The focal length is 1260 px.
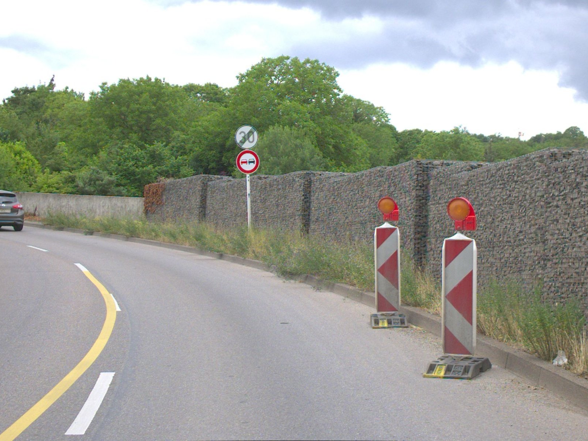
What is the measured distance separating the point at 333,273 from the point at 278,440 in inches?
507

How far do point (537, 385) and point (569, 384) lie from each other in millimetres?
670

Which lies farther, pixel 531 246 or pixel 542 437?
pixel 531 246

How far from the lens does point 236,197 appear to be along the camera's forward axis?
120ft

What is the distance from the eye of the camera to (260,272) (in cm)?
2576

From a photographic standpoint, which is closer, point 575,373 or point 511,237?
point 575,373

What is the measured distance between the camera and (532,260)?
14.4m

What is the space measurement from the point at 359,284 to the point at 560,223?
22.4ft

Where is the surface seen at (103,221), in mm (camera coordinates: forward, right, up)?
(45525, -6910, -29)

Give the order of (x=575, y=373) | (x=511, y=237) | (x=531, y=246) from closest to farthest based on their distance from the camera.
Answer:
(x=575, y=373)
(x=531, y=246)
(x=511, y=237)

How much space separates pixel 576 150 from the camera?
45.3ft

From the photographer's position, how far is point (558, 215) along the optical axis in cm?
1357

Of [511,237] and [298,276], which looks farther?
[298,276]

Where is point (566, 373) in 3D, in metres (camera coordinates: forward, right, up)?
(10.26, 2.22, -1.23)

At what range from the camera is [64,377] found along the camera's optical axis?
11.1 m

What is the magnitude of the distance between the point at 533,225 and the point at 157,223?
26657 millimetres

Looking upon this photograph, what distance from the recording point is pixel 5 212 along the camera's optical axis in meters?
45.5

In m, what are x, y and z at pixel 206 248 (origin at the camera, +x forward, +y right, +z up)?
(33.65, -2.34, -0.73)

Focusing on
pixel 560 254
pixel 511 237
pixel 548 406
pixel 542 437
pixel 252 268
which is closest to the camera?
pixel 542 437

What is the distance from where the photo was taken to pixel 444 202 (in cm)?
1927

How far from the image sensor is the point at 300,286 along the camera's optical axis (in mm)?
21919

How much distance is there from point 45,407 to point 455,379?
11.5 feet

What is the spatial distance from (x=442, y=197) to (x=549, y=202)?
5416 mm
